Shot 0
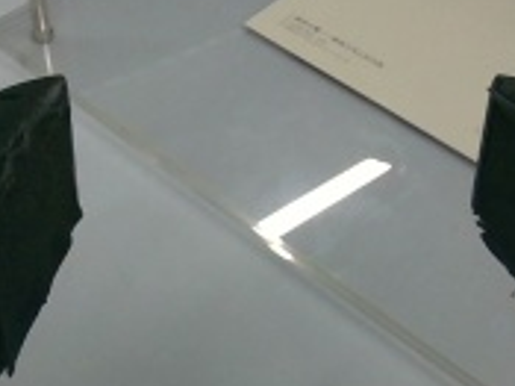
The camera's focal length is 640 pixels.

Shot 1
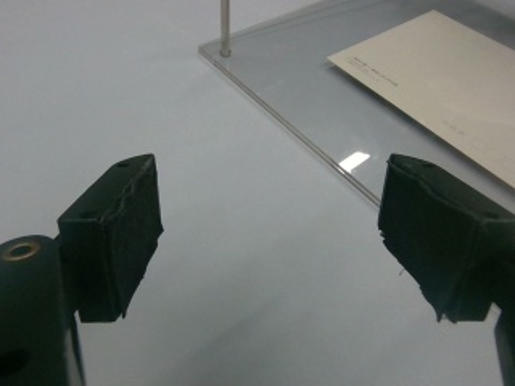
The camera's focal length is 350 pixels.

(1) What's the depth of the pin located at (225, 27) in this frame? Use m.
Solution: I'd say 0.255 meters.
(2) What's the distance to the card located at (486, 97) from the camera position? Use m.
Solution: Roughly 0.254 meters.
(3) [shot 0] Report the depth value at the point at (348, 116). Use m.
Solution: Around 0.216 meters.
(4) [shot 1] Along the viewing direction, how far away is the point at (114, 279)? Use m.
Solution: The point at (114, 279) sits about 0.074 meters away.
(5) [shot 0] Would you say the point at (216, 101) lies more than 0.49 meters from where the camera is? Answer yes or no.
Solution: No.
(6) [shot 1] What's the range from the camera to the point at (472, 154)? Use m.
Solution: I'd estimate 0.211 meters.
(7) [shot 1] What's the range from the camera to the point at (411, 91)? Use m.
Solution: 0.249 meters, roughly.
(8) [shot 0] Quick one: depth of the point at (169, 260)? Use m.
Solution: It's about 0.174 meters away.
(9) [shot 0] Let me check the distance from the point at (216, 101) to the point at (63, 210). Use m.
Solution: Looks like 0.123 meters.
